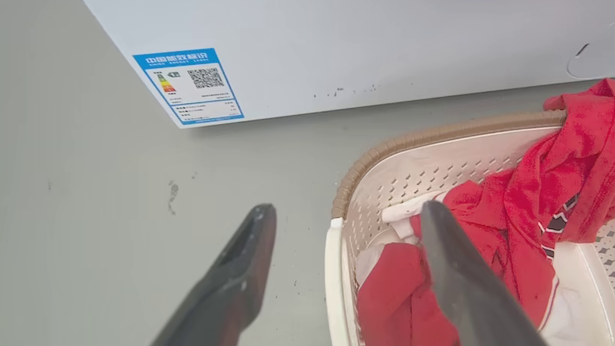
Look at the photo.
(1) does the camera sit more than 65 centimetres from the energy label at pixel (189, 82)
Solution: Nope.
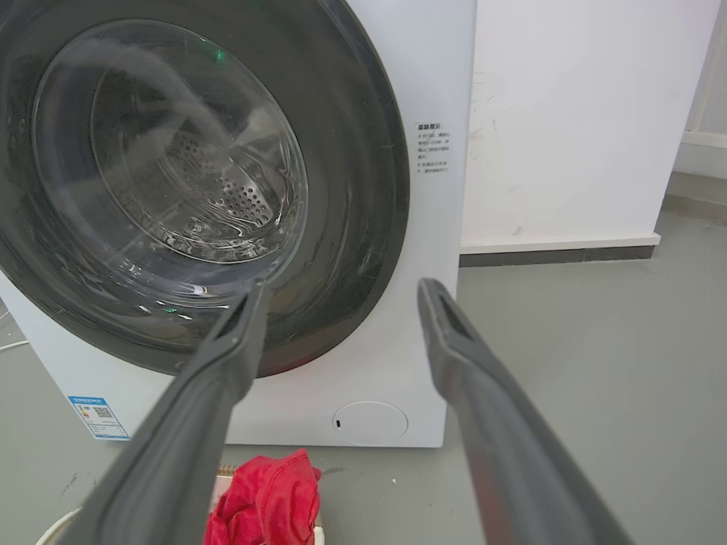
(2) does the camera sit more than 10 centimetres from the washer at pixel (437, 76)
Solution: Yep.
